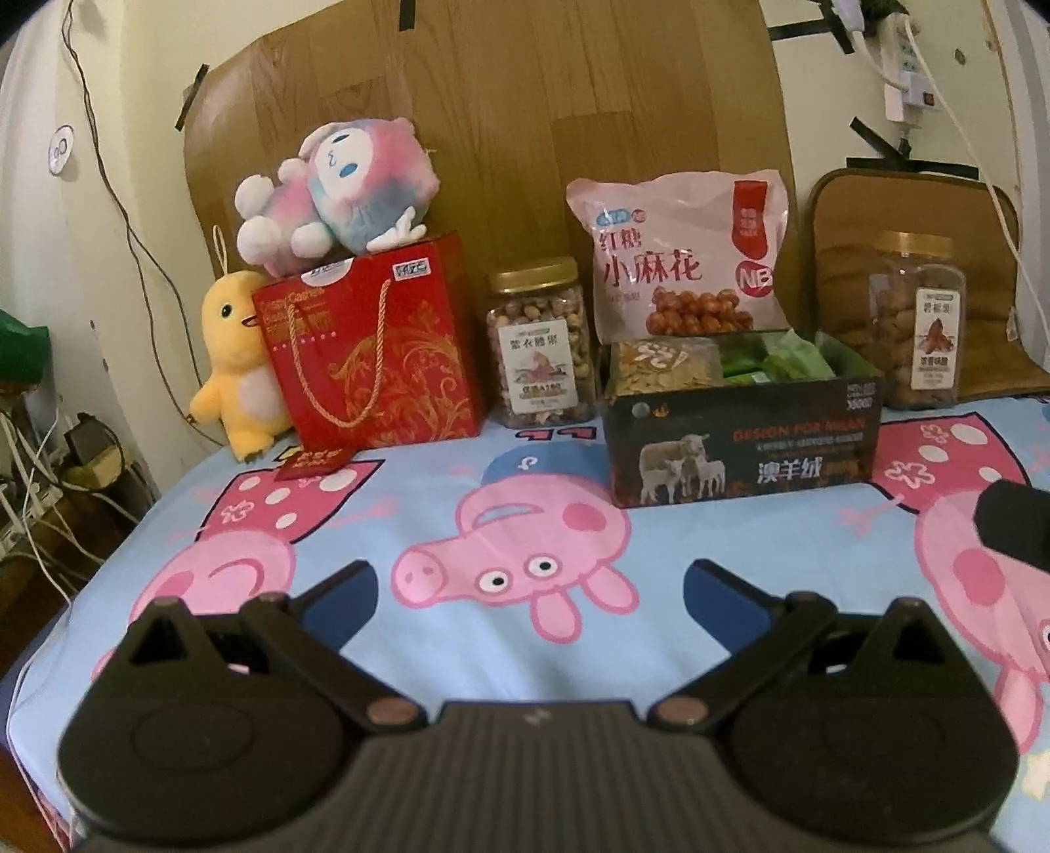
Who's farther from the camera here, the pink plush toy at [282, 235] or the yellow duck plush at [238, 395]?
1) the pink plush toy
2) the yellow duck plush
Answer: 2
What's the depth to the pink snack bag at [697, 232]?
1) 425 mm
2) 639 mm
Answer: 1
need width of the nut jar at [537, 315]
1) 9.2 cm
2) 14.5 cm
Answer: 1
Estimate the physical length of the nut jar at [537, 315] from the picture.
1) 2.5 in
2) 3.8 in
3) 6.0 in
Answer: 3
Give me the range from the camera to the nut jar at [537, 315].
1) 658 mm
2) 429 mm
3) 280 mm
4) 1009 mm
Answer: 2
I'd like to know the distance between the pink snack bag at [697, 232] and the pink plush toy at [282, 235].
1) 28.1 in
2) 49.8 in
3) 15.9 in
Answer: 3
